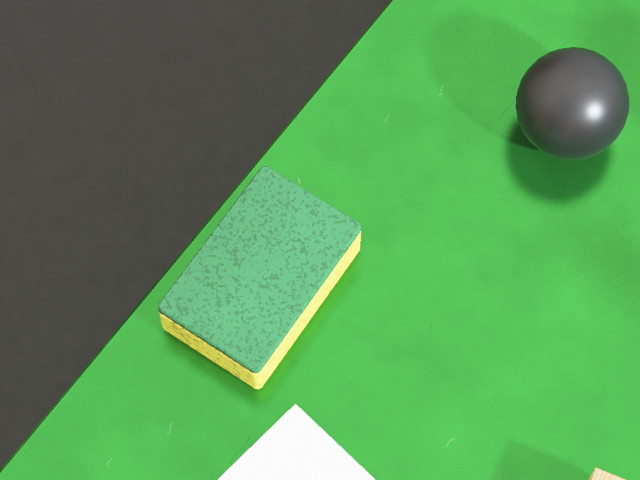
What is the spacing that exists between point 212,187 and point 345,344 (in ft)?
2.717

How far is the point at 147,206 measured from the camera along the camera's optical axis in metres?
1.836

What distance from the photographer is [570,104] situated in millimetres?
1021

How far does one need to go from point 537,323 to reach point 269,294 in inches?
6.28

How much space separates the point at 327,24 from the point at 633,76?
848 mm

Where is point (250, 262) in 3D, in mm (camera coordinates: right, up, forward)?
(-40, -13, 1014)

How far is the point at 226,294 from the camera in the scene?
1007 millimetres

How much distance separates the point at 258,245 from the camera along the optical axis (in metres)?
1.018

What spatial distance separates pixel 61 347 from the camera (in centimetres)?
177.9

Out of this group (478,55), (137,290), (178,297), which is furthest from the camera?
(137,290)

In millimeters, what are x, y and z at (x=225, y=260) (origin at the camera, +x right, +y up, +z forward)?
(-54, -12, 1015)

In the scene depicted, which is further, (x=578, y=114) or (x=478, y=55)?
(x=478, y=55)

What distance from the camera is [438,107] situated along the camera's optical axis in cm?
109.0

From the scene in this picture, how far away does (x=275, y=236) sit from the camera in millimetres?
1020

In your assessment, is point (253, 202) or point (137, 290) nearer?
point (253, 202)

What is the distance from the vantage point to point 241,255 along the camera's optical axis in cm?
101.6

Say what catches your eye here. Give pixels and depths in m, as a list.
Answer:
- ball [572, 103]: 1.021 m
